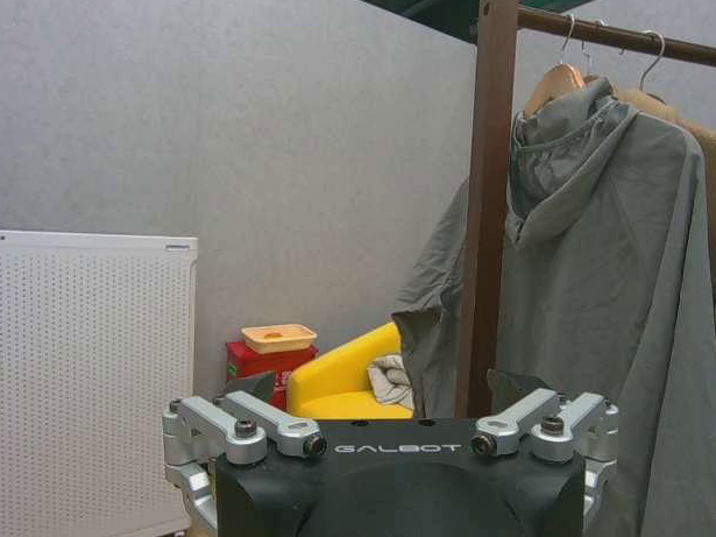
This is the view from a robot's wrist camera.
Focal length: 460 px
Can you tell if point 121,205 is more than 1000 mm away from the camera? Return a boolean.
true
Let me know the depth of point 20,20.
I'd estimate 151.1 cm.
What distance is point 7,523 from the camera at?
127.1 cm.
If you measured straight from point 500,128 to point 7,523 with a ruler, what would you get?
Roughly 161.0 cm in a straight line.
